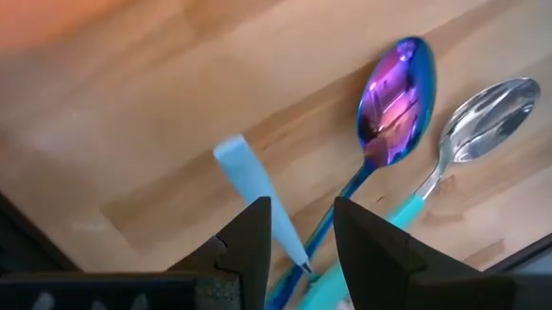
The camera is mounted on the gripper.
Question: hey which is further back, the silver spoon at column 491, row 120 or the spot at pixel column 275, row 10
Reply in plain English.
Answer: Between the silver spoon at column 491, row 120 and the spot at pixel column 275, row 10, the object deeper in the scene is the silver spoon at column 491, row 120.

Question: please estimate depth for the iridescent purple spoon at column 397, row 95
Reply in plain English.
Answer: The distance between the lens and the iridescent purple spoon at column 397, row 95 is 5.9 in.

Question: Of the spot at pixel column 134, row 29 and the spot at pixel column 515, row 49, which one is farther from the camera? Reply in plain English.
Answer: Checking the spot at pixel column 515, row 49 against the spot at pixel column 134, row 29, the farther from the camera turns out to be the spot at pixel column 515, row 49.

